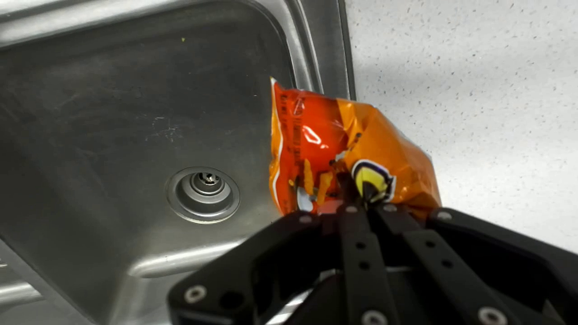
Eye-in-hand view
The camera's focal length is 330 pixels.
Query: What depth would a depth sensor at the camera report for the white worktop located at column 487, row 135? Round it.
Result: 0.34 m
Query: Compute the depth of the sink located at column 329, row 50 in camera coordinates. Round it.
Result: 0.27 m
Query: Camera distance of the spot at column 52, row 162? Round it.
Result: 0.45 m
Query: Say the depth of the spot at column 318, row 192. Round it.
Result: 0.16 m
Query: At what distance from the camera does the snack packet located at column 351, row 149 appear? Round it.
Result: 0.15 m
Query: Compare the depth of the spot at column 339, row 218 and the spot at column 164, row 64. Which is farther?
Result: The spot at column 164, row 64
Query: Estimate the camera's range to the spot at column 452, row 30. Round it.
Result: 0.27 m
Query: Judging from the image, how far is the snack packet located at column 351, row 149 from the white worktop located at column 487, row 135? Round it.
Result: 0.26 m
